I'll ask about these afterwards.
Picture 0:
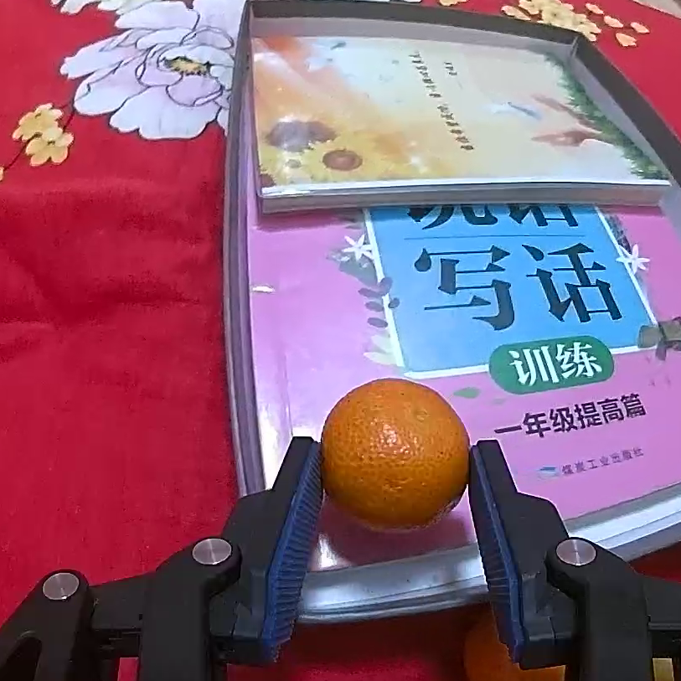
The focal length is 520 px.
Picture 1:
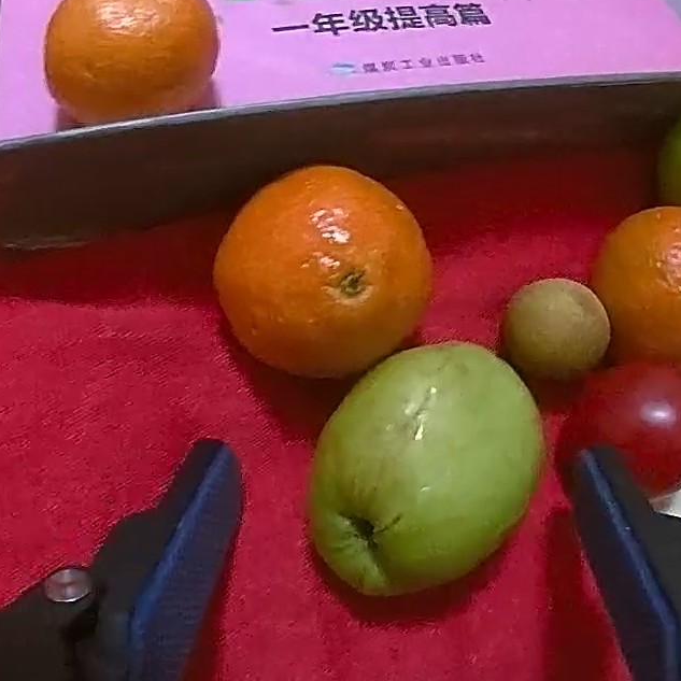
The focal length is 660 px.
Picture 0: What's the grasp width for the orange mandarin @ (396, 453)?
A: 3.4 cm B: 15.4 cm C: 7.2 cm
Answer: A: 3.4 cm
